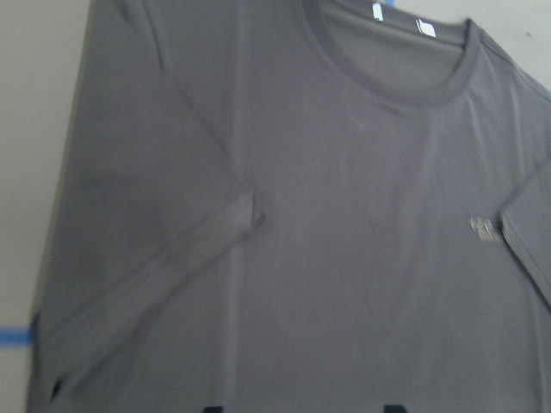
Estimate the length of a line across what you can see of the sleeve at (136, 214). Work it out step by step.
Physical span ≈ 11.7 cm
Opposite edges: (57, 201), (246, 234)
Apparent span = √((246 − 57)² + (234 − 201)²) = 192 px
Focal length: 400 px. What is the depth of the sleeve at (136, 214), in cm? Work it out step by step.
Distance = focal length × physical span / apparent span = 400 × 11.7 / 192 = 24.4 cm
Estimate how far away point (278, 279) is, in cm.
27.7
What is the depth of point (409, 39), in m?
0.366
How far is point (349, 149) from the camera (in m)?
0.319
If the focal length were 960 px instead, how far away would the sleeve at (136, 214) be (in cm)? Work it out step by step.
Distance = focal length × physical span / apparent span = 960 × 11.7 / 192 = 58.5 cm
